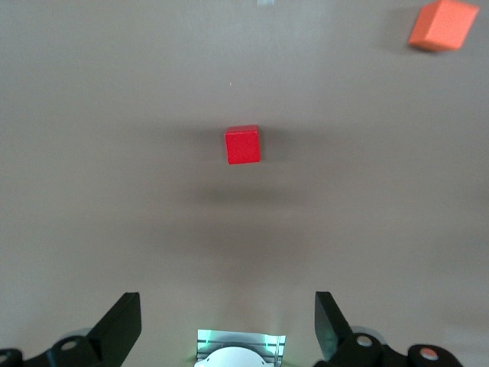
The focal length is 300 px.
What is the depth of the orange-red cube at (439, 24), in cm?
39.1
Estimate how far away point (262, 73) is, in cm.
45.0
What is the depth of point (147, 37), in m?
0.434
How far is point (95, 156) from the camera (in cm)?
50.4
